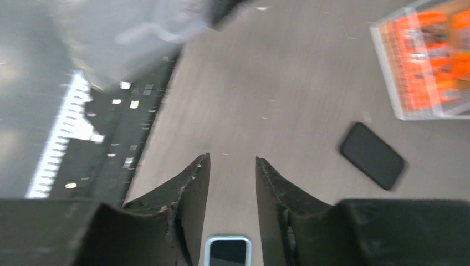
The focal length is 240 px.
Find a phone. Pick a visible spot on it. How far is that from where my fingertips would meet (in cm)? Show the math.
Where the fingertips would meet: at (231, 161), depth ≈ 14.9 cm
Phone: at (227, 251), depth ≈ 41.5 cm
Forward = object depth - fingertip depth = 41.5 - 14.9 = 26.6 cm
Right of the fingertips ≈ -1.2 cm
Down from the fingertips ≈ 18.9 cm
Straight-line distance = √(forward² + right² + down²) = √(26.6² + (-1.2)² + 18.9²) = 32.7 cm
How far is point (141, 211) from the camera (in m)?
0.065
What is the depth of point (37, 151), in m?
0.361
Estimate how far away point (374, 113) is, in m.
0.482
